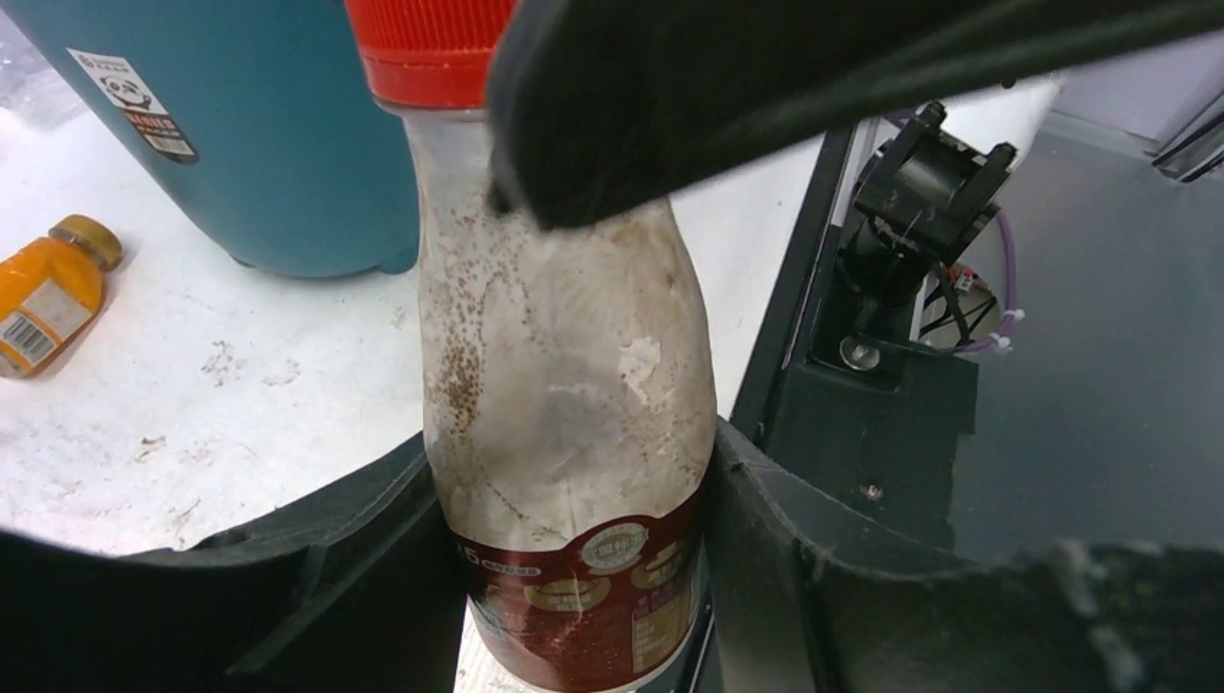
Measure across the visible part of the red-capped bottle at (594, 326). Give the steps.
Real size ≈ 4.5 cm
Opposite edges: (422, 357), (703, 307)
Size in the image = √((703 − 422)² + (357 − 307)²) = 285 px
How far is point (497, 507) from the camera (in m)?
0.099
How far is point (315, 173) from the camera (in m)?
0.364
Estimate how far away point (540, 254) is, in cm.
8.3
